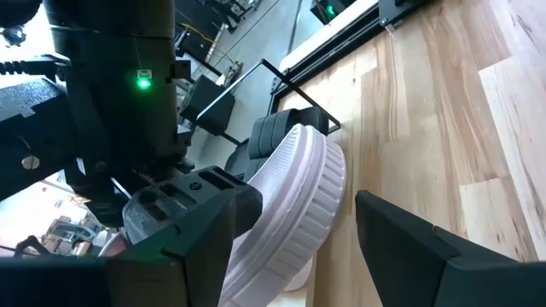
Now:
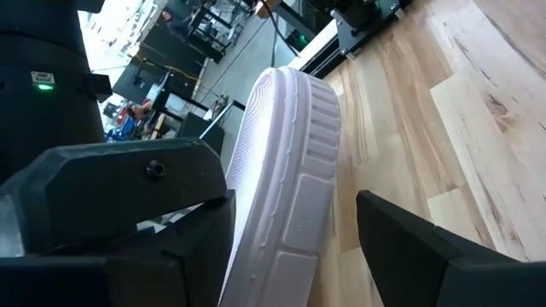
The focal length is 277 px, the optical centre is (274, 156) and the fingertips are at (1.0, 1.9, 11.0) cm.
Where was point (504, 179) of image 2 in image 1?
out of view
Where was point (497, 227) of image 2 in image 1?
[539, 223]
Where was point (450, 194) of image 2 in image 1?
[488, 184]
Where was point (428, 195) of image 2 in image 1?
[462, 182]
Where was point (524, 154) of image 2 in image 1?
out of view
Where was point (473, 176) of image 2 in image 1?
[517, 167]
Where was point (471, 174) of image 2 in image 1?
[516, 165]
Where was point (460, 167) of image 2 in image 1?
[503, 157]
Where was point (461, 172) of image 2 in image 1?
[504, 162]
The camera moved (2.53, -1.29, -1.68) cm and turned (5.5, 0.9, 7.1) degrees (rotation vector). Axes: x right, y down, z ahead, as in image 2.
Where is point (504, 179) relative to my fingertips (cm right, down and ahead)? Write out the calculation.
Match in image 1: out of view, so can't triangulate
Estimated depth ≈ 25.6 cm
Right of the camera ≈ 21.5 cm
Down from the camera ≈ 2.2 cm
Offset = (right, down, depth) - fingertips = (21.5, 2.2, 25.6) - (1.0, 1.9, 11.0) = (20.5, 0.3, 14.6) cm
Would closing now pinch that exact spot? no
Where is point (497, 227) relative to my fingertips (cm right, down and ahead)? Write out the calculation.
Match in image 1: (539, 223)
Lens distortion: small
With the camera's turn undone = (539, 223) rotated by (-5.5, -0.9, -7.1) degrees = (544, 217)
Parallax in x = 544 - 497 = 47 px
Pixels from centre = 544 - 274 = 270 px
Depth = (focal length × move right - pixels from centre × move ahead) / parallax = (277 × 2.53 - 270 × (-1.68)) / 47 = (700.81 - (-453.6)) / 47 = 1154.41 / 47 = 24.6 cm
Right of the camera ≈ 20.1 cm
Down from the camera ≈ 6.4 cm
Offset = (right, down, depth) - fingertips = (20.1, 6.4, 24.6) - (1.0, 1.9, 11.0) = (19.1, 4.5, 13.6) cm
Would closing now pinch that exact spot? no
